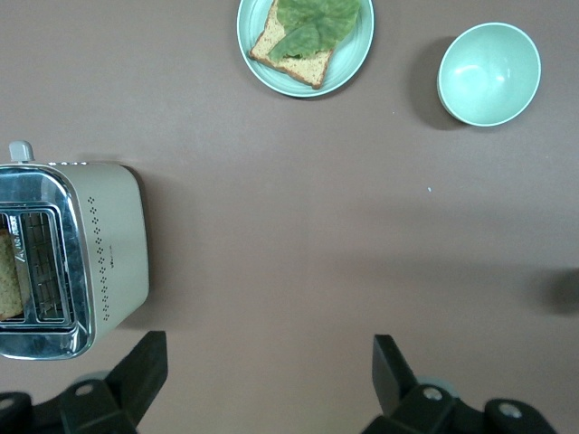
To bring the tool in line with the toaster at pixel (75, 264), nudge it left.
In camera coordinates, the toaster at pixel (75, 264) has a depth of 42.5 cm.
